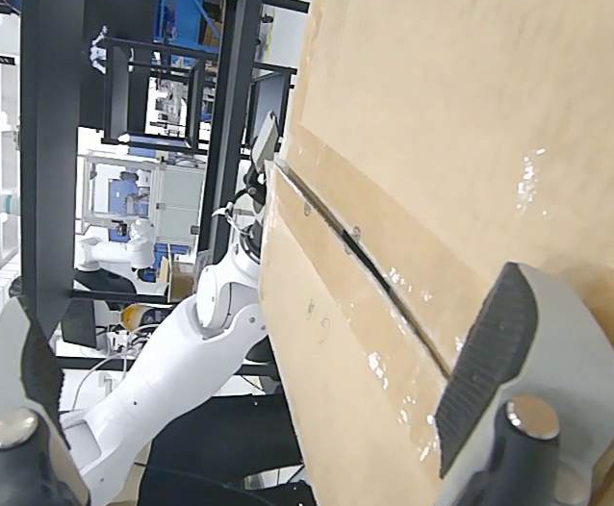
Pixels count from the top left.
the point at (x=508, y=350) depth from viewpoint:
8.5 cm
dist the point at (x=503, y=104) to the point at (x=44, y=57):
81.5 cm
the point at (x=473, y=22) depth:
13.7 cm
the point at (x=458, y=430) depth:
8.5 cm
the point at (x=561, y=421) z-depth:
7.7 cm
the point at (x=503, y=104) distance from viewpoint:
12.4 cm
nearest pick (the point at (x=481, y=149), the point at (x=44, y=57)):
The point at (x=481, y=149)
